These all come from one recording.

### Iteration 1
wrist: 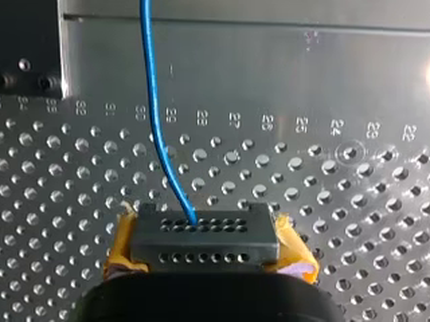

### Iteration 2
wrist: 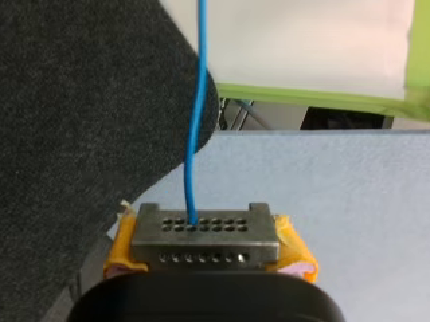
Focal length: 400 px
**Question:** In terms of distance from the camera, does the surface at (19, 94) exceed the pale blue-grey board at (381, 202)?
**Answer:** no

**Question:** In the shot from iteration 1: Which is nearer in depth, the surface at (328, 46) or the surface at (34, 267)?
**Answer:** the surface at (328, 46)

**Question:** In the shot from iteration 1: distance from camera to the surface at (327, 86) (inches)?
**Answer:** roughly 9.3 inches

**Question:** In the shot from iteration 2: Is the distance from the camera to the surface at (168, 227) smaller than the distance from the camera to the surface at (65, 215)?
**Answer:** yes

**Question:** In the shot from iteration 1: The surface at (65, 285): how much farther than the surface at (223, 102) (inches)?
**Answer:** roughly 2.1 inches

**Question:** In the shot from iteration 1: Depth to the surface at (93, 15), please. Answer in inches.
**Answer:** roughly 9.5 inches

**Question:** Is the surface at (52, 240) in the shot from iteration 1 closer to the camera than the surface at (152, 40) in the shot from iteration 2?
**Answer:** yes

